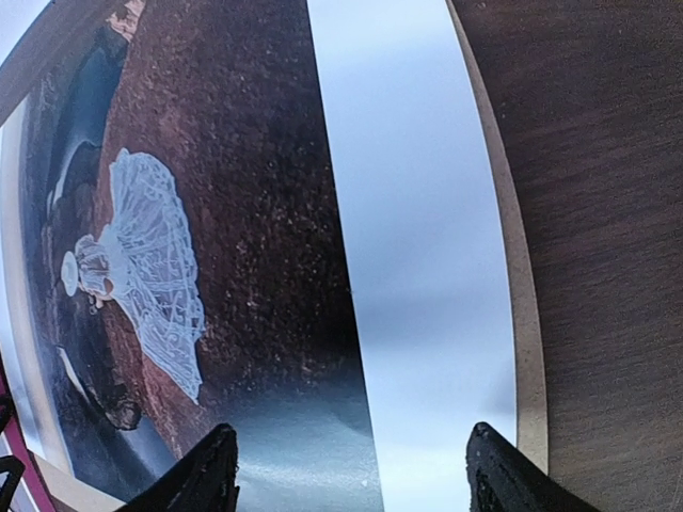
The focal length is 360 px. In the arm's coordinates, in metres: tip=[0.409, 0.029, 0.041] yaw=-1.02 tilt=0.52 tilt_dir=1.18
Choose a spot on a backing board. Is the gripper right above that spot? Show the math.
Backing board: pixel (523, 320)
Going straight down, the gripper lands at: (376, 411)
Offset right in the picture ≈ 0.048 m
Offset up in the picture ≈ 0.033 m
Picture right, in the arm's axes = (cos(yaw), sin(yaw)) = (cos(-1.02), sin(-1.02)) = (0.523, -0.852)
Picture up, in the arm's axes = (-sin(yaw), cos(yaw)) = (0.852, 0.523)
Move = offset right × picture right + offset up × picture up = 0.048 × (0.523, -0.852) + 0.033 × (0.852, 0.523) = (0.053, -0.024) m
Goal = tip + move = (0.409, 0.029) + (0.053, -0.024) = (0.462, 0.005) m
Length of the move = √(0.053² + (-0.024)²) = 0.058 m
Lined up (within 0.02 m)? 0.058 ≥ 0.02, so no
